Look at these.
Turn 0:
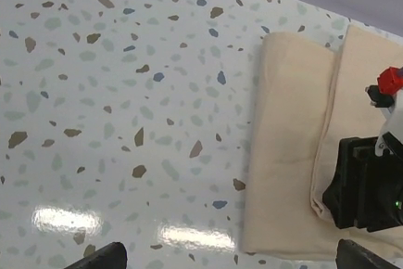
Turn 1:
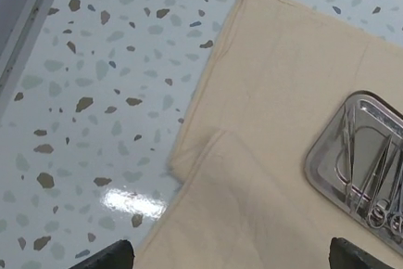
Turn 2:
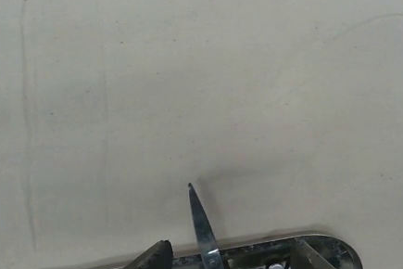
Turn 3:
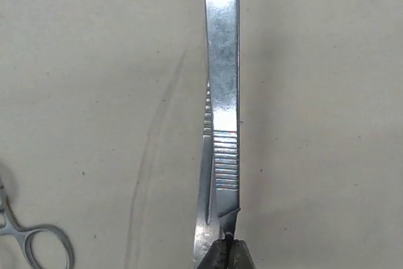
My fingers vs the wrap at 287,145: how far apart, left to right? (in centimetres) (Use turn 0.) Right: 5.9 cm.
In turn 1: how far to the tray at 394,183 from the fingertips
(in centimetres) 39.4 cm.
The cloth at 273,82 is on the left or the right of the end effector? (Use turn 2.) Right.
